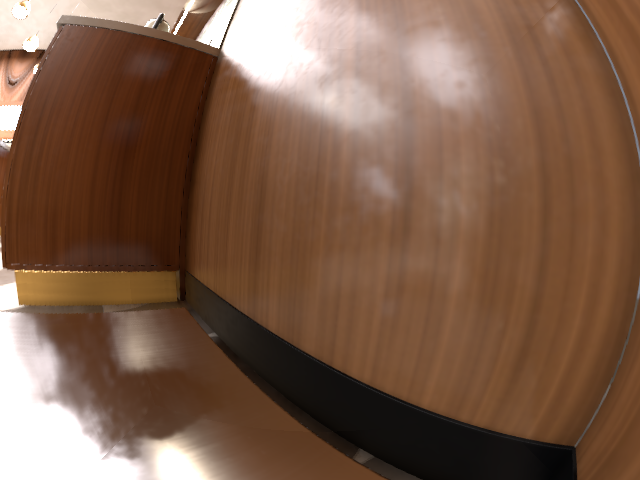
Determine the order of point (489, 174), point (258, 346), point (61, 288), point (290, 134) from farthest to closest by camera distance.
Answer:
point (61, 288) → point (258, 346) → point (290, 134) → point (489, 174)

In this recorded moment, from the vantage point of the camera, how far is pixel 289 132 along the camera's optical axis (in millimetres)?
331

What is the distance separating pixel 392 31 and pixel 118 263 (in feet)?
2.63

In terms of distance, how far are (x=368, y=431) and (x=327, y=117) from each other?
1.244 feet

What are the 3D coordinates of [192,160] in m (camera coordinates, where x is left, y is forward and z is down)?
(0.402, 0.670, -0.251)

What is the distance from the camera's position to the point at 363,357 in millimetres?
233

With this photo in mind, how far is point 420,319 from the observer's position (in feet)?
0.64

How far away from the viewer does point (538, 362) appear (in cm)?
11.6

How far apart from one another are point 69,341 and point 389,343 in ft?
1.40

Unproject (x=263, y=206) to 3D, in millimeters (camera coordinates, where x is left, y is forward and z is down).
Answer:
(88, 369, -52)

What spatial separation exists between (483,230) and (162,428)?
31.6 cm

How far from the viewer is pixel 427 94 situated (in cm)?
18.7

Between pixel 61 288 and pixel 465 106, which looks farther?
pixel 61 288

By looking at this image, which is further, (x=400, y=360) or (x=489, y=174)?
(x=400, y=360)

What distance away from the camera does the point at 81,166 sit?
0.42 meters

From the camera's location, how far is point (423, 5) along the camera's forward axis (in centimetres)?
17.2

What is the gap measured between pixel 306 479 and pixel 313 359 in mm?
164

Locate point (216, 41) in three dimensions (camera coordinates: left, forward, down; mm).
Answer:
(419, 695, -804)

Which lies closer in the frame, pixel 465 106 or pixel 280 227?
pixel 465 106

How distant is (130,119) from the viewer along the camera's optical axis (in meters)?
0.50

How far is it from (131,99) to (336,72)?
2.145ft

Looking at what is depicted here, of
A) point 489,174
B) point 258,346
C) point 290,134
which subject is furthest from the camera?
point 258,346

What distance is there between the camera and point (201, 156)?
0.63 meters
